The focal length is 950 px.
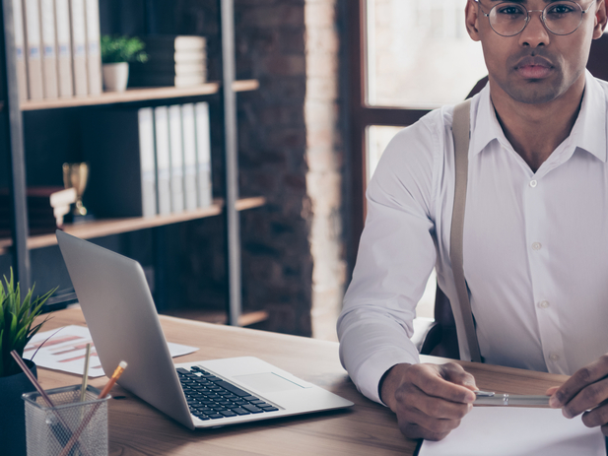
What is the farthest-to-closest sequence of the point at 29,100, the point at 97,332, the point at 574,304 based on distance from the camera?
the point at 29,100
the point at 574,304
the point at 97,332

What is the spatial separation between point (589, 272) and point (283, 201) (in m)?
1.91

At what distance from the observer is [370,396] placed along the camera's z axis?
127 centimetres

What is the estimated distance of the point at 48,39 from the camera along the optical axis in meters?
2.63

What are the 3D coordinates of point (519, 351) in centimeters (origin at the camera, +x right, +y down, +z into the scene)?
(37, 21, 163)

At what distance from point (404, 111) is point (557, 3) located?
1777mm

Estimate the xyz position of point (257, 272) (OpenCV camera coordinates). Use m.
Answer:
(-0.17, 0.16, 3.47)

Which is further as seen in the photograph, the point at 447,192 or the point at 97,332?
the point at 447,192

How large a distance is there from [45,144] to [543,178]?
194 centimetres

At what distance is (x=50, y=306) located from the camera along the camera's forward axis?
2.37m

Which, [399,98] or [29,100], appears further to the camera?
[399,98]

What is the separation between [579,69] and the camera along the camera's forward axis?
5.15 ft

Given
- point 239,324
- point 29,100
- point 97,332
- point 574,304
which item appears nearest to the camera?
point 97,332

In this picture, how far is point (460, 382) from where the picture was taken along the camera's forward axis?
1181 millimetres

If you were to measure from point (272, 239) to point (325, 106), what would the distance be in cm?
51

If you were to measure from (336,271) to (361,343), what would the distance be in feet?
7.00

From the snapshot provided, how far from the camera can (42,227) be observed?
268cm

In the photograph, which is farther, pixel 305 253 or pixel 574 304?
pixel 305 253

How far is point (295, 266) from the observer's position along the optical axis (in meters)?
3.39

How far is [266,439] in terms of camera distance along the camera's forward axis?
116 centimetres

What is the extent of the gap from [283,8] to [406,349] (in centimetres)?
214

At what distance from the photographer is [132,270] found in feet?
3.59

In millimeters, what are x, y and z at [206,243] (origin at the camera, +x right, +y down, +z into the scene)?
(-353, 57, 3492)
